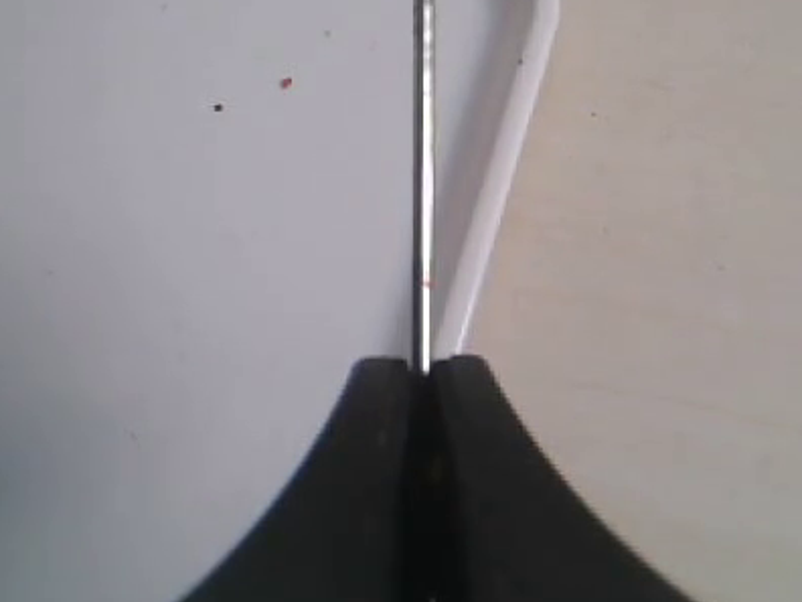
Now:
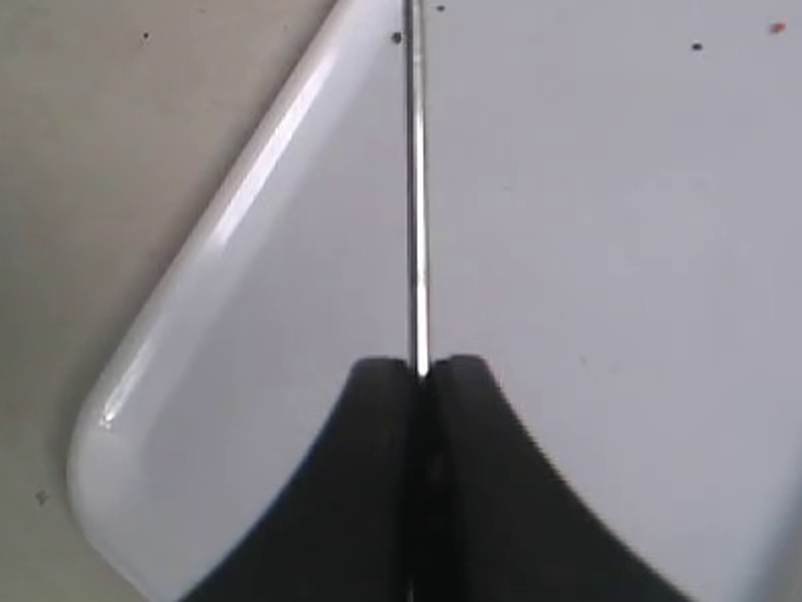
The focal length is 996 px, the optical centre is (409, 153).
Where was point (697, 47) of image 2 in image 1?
[218, 108]
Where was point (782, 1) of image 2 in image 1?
[288, 57]
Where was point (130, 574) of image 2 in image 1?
out of view
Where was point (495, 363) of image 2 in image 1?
[47, 456]
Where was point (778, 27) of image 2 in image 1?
[287, 82]
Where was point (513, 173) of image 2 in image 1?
[54, 256]
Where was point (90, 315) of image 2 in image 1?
out of view
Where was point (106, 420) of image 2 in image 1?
out of view
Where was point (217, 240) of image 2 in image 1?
out of view
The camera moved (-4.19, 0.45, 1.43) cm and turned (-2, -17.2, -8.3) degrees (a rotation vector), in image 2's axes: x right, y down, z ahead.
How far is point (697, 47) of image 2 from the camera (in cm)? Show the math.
Match in image 1: (218, 108)
Lens distortion: small
Corrected for the turn = (218, 108) rotated by (2, 17.2, 8.3) degrees = (530, 68)
Disparity in x = 530 - 697 = -167 px
Pixels from centre = 530 - 409 = 121 px
Depth = (focal length · move right - pixels from centre · move ahead) / disparity = (996 · (-4.19) - 121 · 1.43) / (-167) = (-4173.24 - 173.03) / (-167) = -4346.27 / (-167) = 26.0 cm
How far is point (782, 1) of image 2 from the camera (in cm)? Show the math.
Match in image 1: (288, 57)
Lens distortion: small
Corrected for the turn = (288, 57) rotated by (2, 17.2, 8.3) degrees = (607, 26)
Disparity in x = 607 - 782 = -175 px
Pixels from centre = 607 - 409 = 198 px
Depth = (focal length · move right - pixels from centre · move ahead) / disparity = (996 · (-4.19) - 198 · 1.43) / (-175) = (-4173.24 - 283.14) / (-175) = -4456.38 / (-175) = 25.5 cm
